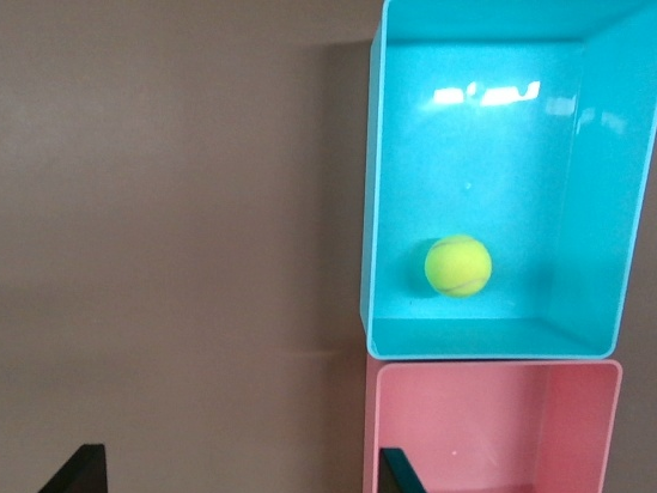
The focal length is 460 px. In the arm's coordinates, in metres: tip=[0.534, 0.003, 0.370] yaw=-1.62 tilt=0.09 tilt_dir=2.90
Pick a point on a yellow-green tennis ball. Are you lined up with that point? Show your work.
Yellow-green tennis ball: at (458, 262)
Where the gripper would land: (270, 273)
Offset right in the image: about 0.193 m
Offset up in the image: about 0.020 m
Image right, in the arm's axes = (cos(yaw), sin(yaw)) = (cos(-1.62), sin(-1.62)) = (-0.049, -0.999)
Image up, in the arm's axes = (-sin(yaw), cos(yaw)) = (0.999, -0.049)
Move = offset right * image right + offset up * image up = 0.193 * (-0.049, -0.999) + 0.020 * (0.999, -0.049) = (0.011, -0.194) m
New position = tip + move = (0.534, 0.003) + (0.011, -0.194) = (0.545, -0.191) m
Distance to move = sqrt(0.011^2 + (-0.194)^2) = 0.194 m
Lined up (within 0.02 m)? 0.194 >= 0.02, so no
